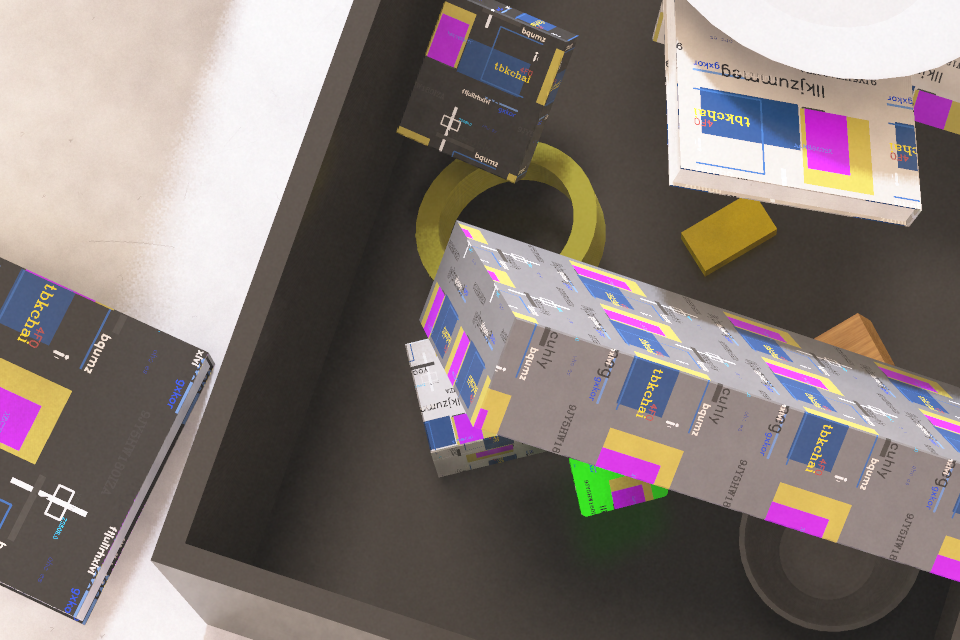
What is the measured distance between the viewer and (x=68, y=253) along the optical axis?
1.935m

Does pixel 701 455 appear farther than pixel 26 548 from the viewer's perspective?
No

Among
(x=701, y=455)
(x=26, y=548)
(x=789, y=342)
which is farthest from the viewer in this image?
(x=26, y=548)

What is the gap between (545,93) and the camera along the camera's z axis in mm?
1810

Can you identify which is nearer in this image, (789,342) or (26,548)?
(789,342)

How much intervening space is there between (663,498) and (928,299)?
0.189 meters

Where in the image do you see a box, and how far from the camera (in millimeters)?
(698, 399), 1572 millimeters

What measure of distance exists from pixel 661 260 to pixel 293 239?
29.0cm

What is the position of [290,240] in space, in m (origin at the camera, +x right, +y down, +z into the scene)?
(-0.096, -0.040, 1.702)

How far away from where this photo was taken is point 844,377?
1.703 metres

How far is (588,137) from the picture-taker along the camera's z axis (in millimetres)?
1933

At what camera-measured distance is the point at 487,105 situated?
1820 mm

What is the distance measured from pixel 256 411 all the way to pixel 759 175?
28.8 cm

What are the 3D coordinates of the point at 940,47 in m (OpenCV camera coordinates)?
(0.238, -0.141, 1.739)

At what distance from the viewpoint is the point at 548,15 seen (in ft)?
6.400

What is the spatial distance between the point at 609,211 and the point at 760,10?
214 mm

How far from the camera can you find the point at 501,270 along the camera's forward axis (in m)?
1.644

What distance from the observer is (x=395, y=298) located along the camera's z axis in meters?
1.916
